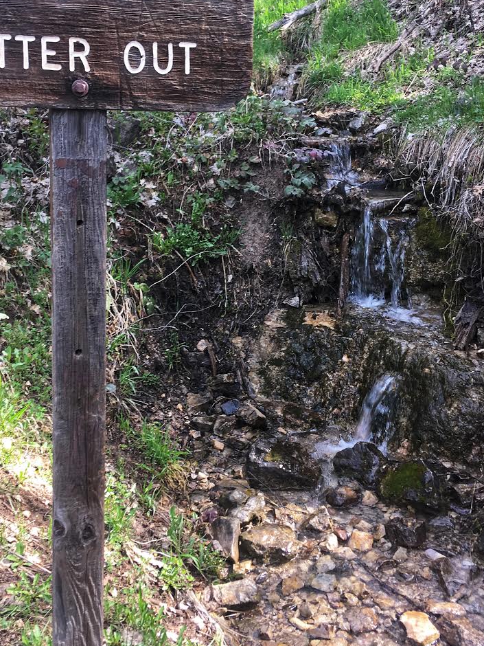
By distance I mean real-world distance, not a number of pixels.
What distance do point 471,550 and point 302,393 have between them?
1665 millimetres

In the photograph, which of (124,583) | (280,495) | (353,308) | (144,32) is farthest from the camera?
(353,308)

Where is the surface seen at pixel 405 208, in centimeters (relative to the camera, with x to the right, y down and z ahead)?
(142, -99, 541)

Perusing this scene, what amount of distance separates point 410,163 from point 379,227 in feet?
2.35

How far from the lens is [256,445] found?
4559 mm

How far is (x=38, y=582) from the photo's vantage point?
273 cm

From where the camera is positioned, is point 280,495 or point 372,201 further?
point 372,201

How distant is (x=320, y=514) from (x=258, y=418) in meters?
0.92

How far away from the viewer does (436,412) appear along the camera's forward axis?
4.37 meters

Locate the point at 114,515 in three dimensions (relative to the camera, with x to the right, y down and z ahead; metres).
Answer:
(-0.66, 0.99, 3.31)

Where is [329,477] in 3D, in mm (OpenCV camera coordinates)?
(598, 1049, 4366)

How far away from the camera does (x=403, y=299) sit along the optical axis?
5.27 m

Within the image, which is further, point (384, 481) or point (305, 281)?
point (305, 281)

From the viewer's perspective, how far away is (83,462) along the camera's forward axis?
6.37ft

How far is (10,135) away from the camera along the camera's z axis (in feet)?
17.2

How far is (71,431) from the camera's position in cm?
192

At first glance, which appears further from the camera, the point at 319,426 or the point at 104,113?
the point at 319,426

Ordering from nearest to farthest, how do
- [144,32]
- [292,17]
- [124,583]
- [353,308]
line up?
1. [144,32]
2. [124,583]
3. [353,308]
4. [292,17]

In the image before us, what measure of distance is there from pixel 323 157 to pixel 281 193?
0.63m

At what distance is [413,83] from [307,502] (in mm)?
4316

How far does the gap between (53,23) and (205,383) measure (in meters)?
3.59

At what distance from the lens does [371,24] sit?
7.09 m

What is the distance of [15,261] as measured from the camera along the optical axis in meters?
4.47
